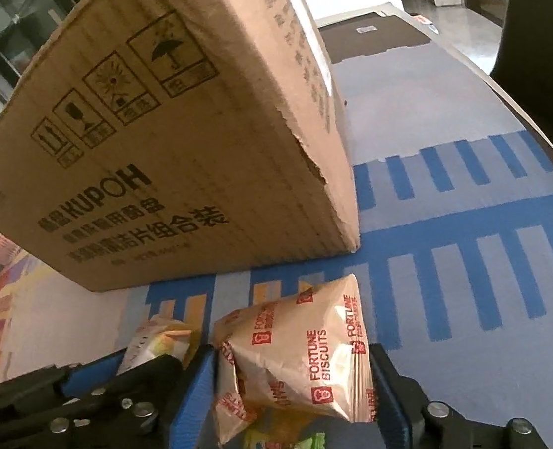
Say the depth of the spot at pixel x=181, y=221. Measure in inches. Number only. 5.3
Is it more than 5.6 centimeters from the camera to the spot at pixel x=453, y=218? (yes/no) yes
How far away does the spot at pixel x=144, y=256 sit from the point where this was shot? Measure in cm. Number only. 16.8
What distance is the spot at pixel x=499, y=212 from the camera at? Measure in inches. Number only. 5.0
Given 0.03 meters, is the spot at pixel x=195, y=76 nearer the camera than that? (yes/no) no
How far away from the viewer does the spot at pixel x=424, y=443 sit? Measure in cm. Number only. 5.6
